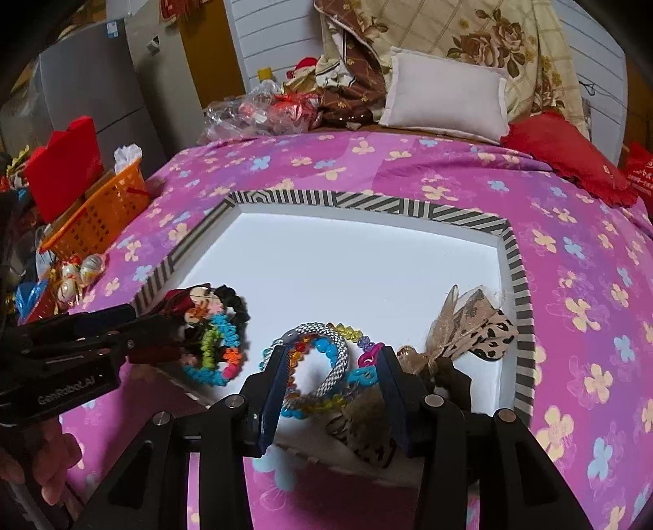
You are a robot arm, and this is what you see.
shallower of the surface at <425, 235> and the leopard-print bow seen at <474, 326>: leopard-print bow seen at <474, 326>
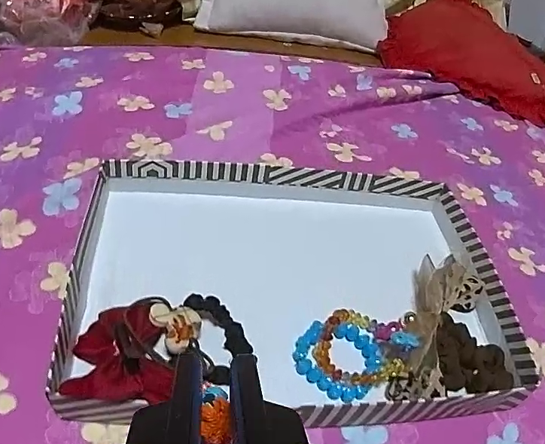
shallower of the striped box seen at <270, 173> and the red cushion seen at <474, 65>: striped box
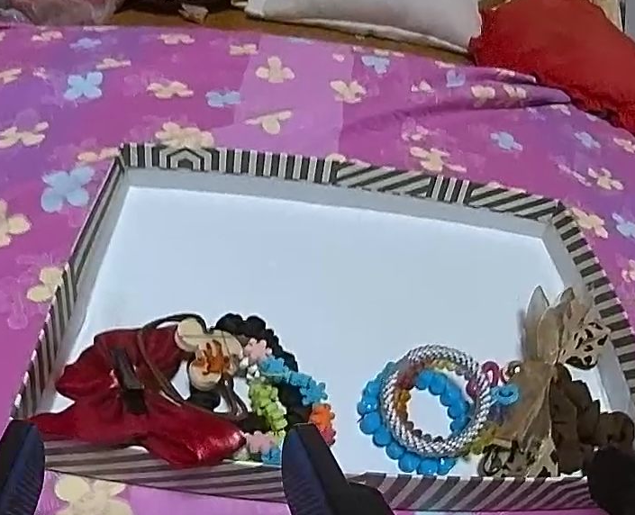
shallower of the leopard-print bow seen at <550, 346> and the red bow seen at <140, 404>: red bow
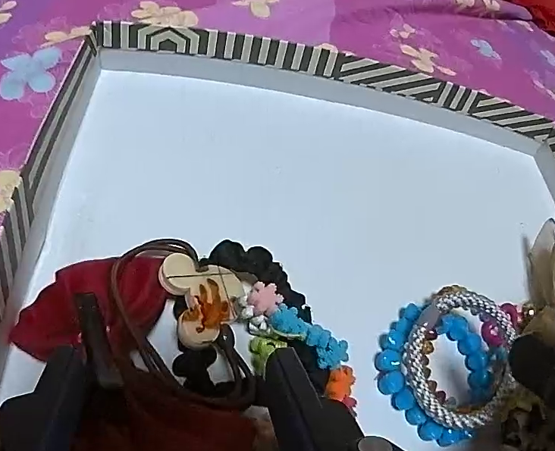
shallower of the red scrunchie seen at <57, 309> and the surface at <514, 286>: red scrunchie seen at <57, 309>
